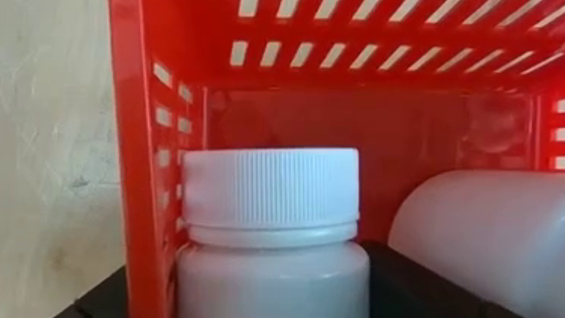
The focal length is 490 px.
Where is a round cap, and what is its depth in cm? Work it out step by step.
Position in the image: (256, 189)
Edge pixels: (185, 191), (358, 187)
Size in the image = sqrt((358 - 185)^2 + (191 - 187)^2) = 173 px
True size ≈ 3.0 cm
Depth = focal length * true size / size in the image = 490 * 3.0 / 173 = 8.5 cm
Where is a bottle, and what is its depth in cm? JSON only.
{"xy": [273, 267], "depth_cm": 8.0}
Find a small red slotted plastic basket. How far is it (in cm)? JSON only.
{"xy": [445, 42], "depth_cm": 9.9}
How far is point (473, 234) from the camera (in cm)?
9.4
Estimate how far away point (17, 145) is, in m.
0.121
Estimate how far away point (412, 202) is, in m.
0.121
